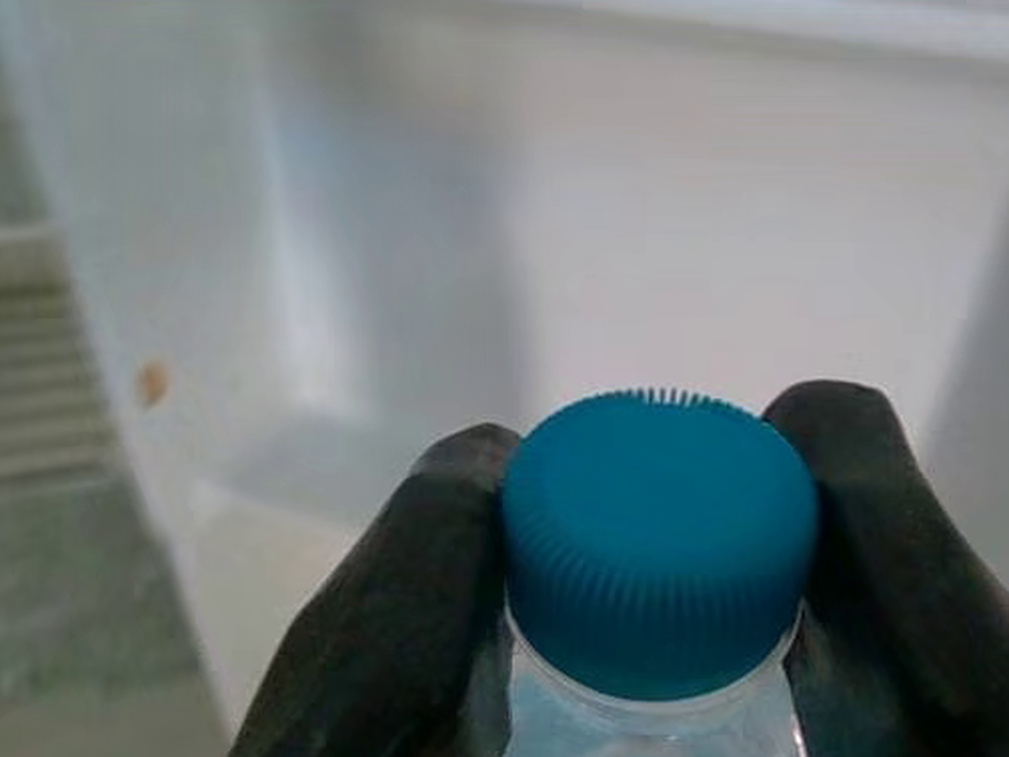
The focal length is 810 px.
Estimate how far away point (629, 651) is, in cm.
7.0
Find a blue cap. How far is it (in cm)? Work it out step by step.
Location: (659, 513)
Edges: (659, 391), (659, 699)
Size in the image = 699 − 391 = 308 px
True size ≈ 3.0 cm
Distance from the camera = focal length × true size ÷ size in the image = 810 × 3.0 ÷ 308 = 7.9 cm
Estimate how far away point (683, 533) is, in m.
0.07
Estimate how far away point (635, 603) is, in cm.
6.8
